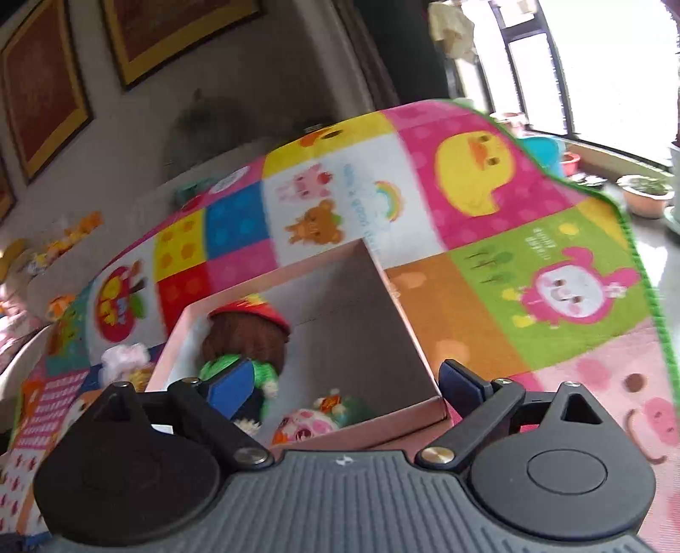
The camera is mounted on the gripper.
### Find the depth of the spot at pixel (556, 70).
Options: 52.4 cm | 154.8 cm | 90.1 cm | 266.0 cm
154.8 cm

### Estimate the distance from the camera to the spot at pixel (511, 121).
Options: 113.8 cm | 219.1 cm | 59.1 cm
219.1 cm

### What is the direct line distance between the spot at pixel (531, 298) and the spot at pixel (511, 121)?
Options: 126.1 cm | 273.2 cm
273.2 cm

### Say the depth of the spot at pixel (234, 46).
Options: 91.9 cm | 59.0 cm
91.9 cm

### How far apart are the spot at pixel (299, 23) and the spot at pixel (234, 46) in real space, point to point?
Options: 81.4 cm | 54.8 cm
54.8 cm

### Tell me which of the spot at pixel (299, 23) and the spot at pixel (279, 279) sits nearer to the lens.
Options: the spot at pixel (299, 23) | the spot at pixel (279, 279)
the spot at pixel (279, 279)

